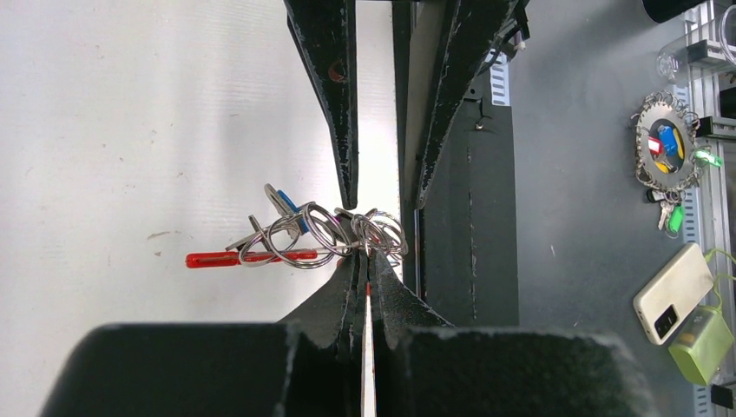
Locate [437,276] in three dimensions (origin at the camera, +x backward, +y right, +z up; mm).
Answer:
(-421, 72, -72)

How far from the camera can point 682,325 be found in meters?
0.563

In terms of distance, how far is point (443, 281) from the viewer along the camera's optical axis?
0.424 metres

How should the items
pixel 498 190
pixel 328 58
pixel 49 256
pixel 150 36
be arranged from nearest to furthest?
1. pixel 328 58
2. pixel 49 256
3. pixel 150 36
4. pixel 498 190

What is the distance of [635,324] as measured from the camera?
1.763 ft

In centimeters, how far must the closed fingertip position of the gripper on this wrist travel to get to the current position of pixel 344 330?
7.7

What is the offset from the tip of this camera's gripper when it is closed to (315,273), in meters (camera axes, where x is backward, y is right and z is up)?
(-0.222, -0.055, -0.042)

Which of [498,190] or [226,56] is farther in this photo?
[498,190]

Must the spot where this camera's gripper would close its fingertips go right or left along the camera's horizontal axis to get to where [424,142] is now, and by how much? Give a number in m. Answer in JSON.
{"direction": "right", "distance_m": 0.018}

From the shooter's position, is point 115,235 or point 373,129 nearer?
point 115,235

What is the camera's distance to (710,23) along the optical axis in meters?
0.607

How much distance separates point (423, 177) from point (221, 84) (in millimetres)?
295

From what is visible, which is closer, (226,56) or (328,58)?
(328,58)

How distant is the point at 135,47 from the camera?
0.327 m

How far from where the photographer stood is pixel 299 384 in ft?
0.120

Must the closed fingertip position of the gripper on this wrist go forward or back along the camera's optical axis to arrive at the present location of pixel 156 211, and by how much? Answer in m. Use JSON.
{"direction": "forward", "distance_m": 0.176}

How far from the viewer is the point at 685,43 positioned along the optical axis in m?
0.612

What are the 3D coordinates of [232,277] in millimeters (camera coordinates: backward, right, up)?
(-344, -128, -60)

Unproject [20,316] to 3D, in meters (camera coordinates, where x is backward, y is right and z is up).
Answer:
(-0.287, -0.271, -0.081)

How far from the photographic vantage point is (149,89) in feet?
1.080

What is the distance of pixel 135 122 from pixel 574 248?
20.63 inches

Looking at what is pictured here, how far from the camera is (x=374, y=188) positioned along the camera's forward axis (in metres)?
0.400

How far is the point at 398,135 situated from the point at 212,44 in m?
0.204

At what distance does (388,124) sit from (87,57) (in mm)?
278

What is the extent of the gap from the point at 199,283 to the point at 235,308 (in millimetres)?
39

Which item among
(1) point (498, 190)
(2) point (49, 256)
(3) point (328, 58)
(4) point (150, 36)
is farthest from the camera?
(1) point (498, 190)

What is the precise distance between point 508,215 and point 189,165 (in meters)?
0.357
